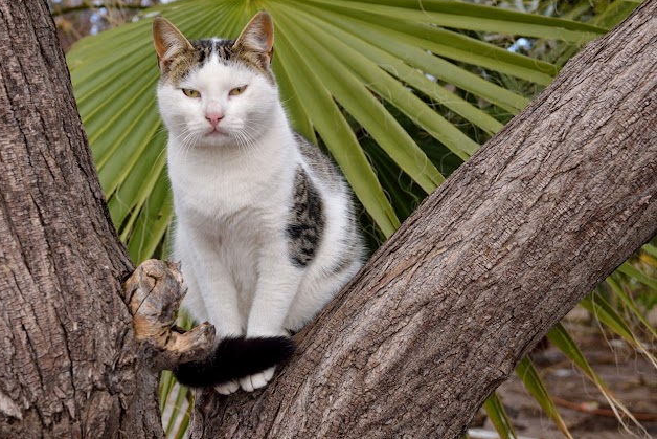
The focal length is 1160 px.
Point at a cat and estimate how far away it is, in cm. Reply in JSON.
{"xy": [247, 203], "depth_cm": 101.9}
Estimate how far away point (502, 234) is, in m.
0.865
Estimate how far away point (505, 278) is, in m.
0.862
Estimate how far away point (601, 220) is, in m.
0.851
